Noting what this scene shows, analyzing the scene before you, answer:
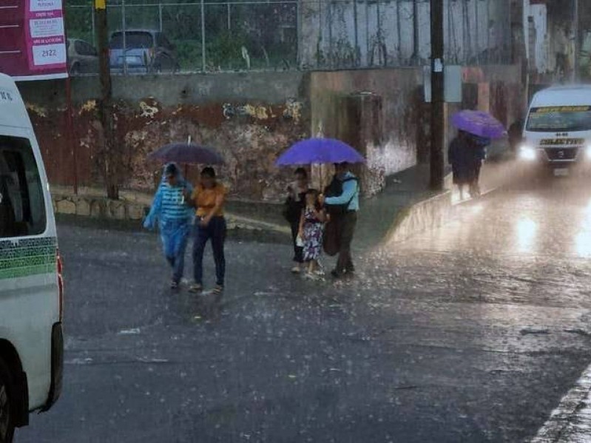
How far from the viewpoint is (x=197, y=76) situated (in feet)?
73.4

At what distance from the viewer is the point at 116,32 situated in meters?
23.7

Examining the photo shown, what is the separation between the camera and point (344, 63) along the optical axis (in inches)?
985

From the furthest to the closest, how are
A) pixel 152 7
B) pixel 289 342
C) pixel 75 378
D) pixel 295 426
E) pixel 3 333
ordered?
pixel 152 7, pixel 289 342, pixel 75 378, pixel 295 426, pixel 3 333

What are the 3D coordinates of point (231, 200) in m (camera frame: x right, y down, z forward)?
(-1.09, -0.36, 21.86)

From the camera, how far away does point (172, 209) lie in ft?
47.1

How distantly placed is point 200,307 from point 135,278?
84.6 inches

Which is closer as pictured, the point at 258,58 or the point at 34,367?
the point at 34,367

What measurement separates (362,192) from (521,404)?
48.3ft

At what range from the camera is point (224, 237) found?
14.3 meters

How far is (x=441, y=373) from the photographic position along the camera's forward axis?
10055mm

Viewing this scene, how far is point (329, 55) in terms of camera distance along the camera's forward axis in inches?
963

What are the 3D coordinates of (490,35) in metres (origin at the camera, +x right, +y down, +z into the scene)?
(5.80, -5.53, 38.40)

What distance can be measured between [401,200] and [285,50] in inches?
138

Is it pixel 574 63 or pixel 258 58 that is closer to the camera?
pixel 258 58

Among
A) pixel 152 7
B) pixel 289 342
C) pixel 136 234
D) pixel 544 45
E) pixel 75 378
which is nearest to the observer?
pixel 75 378

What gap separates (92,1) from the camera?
2583 centimetres

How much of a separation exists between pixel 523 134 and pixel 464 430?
22.8 m

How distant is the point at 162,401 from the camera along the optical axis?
8.90 meters

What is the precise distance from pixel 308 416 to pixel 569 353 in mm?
3377

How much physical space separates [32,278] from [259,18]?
16.8 meters

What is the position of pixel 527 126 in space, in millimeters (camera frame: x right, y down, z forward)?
(5429, -2230, 30232)

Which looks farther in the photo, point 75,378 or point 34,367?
point 75,378
